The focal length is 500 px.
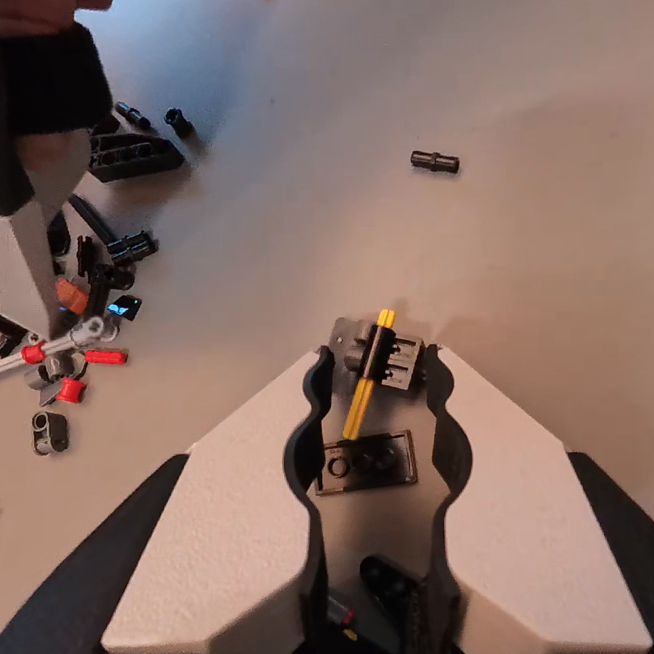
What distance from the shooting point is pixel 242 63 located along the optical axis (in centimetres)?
22.4

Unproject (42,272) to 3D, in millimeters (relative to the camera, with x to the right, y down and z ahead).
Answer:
(-90, -15, 177)

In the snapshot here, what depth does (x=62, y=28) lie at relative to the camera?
6.05 inches

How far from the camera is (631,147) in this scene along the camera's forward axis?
15.8 cm

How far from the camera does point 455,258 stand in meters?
0.17

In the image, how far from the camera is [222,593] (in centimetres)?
6.5

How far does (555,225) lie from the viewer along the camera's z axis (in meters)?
0.16

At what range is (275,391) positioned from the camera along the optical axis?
0.11 m

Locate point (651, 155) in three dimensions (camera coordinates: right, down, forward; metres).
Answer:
(0.102, -0.052, 0.155)

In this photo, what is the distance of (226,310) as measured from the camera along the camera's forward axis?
187mm

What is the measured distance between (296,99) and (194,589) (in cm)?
18.7

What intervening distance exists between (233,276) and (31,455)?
0.10 metres

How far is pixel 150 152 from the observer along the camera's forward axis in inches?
8.55

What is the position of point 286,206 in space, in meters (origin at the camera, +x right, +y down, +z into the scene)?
(-0.013, -0.041, 0.194)
